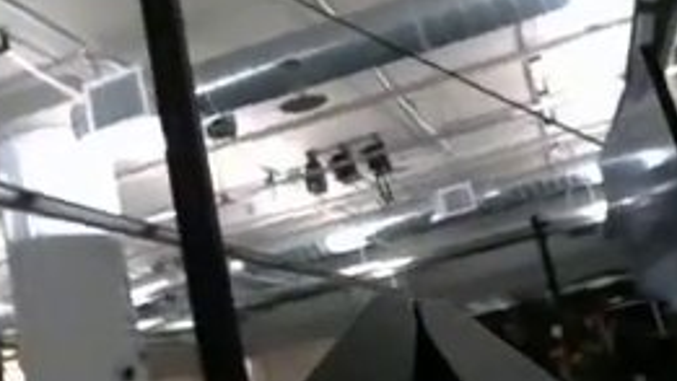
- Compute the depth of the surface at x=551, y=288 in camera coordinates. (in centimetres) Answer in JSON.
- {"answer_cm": 502}
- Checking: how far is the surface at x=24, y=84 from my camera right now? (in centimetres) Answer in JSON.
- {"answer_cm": 380}
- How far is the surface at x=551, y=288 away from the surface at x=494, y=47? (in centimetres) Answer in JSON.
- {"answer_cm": 155}
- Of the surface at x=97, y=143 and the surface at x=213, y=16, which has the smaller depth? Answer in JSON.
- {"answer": "surface at x=213, y=16"}
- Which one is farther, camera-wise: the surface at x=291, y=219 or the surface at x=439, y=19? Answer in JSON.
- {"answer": "surface at x=291, y=219"}
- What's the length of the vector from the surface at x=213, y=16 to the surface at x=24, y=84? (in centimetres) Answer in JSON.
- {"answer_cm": 93}
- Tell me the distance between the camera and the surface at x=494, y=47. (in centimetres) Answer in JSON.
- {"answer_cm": 435}
